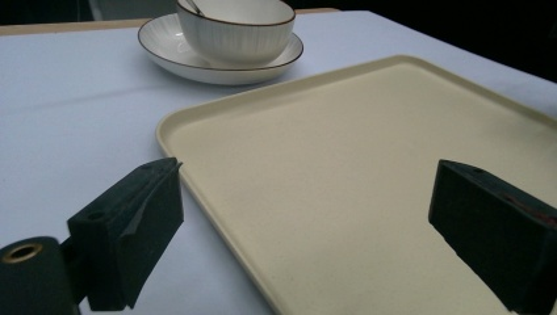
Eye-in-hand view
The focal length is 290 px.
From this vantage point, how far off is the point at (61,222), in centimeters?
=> about 16 centimeters
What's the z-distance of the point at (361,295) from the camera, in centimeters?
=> about 15 centimeters
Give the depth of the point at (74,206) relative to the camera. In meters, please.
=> about 0.17 meters
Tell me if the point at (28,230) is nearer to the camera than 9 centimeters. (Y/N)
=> N
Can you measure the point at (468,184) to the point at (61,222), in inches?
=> about 8 inches
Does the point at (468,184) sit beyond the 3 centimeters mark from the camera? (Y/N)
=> Y
